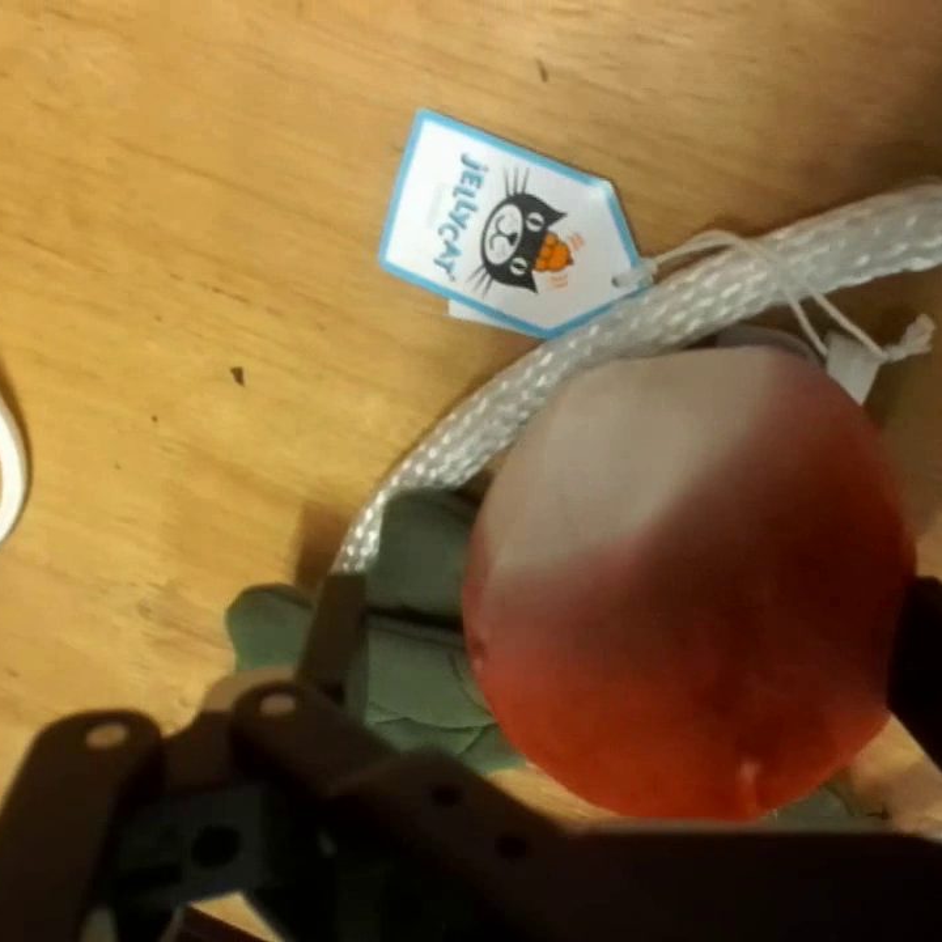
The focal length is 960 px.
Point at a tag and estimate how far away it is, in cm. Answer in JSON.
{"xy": [509, 237], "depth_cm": 18.7}
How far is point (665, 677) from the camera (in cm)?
14.8
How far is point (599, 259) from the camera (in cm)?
18.4
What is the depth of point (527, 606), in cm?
15.7
